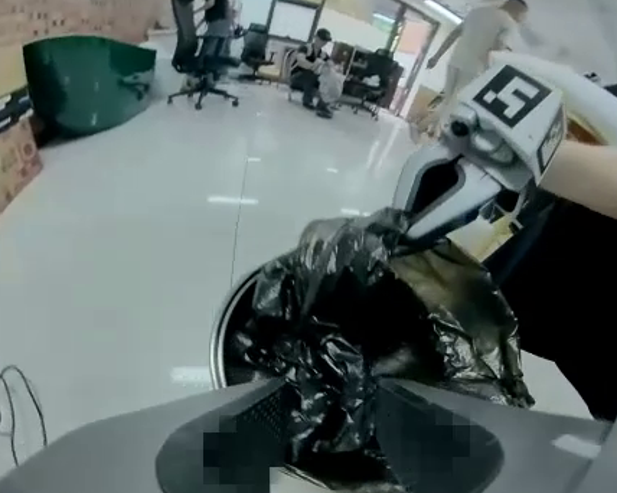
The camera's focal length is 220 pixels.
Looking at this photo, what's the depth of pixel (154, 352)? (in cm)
around 38.8cm
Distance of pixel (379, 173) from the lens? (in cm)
around 143.3cm
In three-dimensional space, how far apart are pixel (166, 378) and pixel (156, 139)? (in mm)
around 1370mm
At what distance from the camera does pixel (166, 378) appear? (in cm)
around 35.8cm
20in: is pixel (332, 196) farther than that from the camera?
yes
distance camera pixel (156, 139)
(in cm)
around 115.1cm
